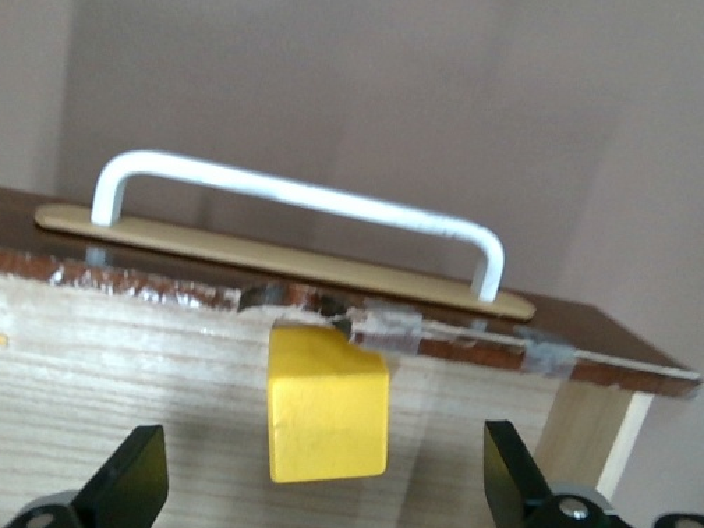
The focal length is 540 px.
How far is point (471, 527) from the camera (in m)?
0.31
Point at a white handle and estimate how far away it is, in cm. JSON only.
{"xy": [296, 198], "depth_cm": 21.0}
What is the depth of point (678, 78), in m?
0.37
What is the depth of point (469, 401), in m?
0.28
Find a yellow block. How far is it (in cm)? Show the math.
Position in the image: (328, 406)
Endpoints: (266, 404), (389, 404)
Size in pixels = 389 - 266 = 123 px
Physical size ~ 4.8 cm
Depth = focal length * physical size / size in pixels = 540 * 4.8 / 123 = 21.1 cm
